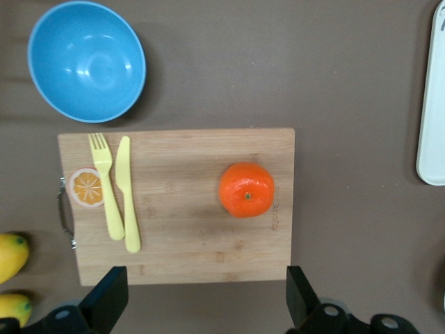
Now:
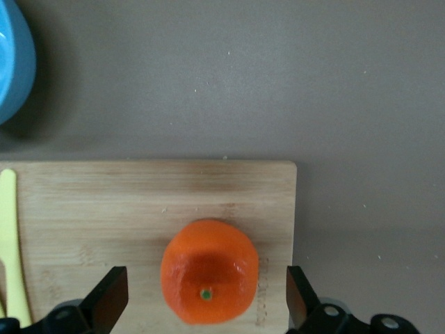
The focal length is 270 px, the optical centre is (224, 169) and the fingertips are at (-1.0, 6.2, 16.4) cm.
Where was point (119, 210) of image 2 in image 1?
[189, 159]
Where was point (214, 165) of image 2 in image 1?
[246, 131]
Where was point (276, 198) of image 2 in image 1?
[283, 149]
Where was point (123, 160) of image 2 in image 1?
[191, 129]
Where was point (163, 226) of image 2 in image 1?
[215, 168]
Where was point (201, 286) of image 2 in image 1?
[245, 192]
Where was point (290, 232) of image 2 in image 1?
[292, 170]
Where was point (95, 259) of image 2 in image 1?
[175, 190]
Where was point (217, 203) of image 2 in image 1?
[248, 153]
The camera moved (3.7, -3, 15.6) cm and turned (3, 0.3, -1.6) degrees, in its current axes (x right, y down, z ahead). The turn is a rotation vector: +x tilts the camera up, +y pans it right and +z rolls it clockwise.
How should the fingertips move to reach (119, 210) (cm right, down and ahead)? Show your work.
In image 1: (189, 159)
Lens distortion: small
Without the rotation = (189, 159) rotated by (-3, -0.3, 1.6) degrees = (188, 172)
Shift in x = 188 - 119 = 69 px
Pixels from centre = 188 - 224 = -36 px
Depth = (focal length * move right - pixels from centre * move ahead) / shift = (270 * 3.7 - (-36) * 15.6) / 69 = (999 - (-561.6)) / 69 = 1560.6 / 69 = 22.6 cm
Right of the camera = (x - centre x) * depth / focal length = (119 - 224) * 22.6 / 270 = -8.8 cm
Down from the camera = (y - centre y) * depth / focal length = (210 - 169) * 22.6 / 270 = 3.4 cm
Offset = (right, down, depth) - fingertips = (-8.8, 3.4, 22.6) - (-1.0, 6.2, 16.4) = (-7.8, -2.8, 6.2) cm
Would closing now pinch that exact spot? no
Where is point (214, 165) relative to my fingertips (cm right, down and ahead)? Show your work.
In image 1: (246, 131)
Lens distortion: small
Without the rotation = (246, 131) rotated by (-3, -0.3, 1.6) degrees = (245, 146)
Shift in x = 245 - 214 = 31 px
Pixels from centre = 245 - 224 = 21 px
Depth = (focal length * move right - pixels from centre * move ahead) / shift = (270 * 3.7 - 21 * 15.6) / 31 = (999 - 327.6) / 31 = 671.4 / 31 = 21.7 cm
Right of the camera = (x - centre x) * depth / focal length = (214 - 224) * 21.7 / 270 = -0.8 cm
Down from the camera = (y - centre y) * depth / focal length = (165 - 169) * 21.7 / 270 = -0.3 cm
Offset = (right, down, depth) - fingertips = (-0.8, -0.3, 21.7) - (-1.0, 6.2, 16.4) = (0.2, -6.5, 5.3) cm
Would closing now pinch that exact spot? no
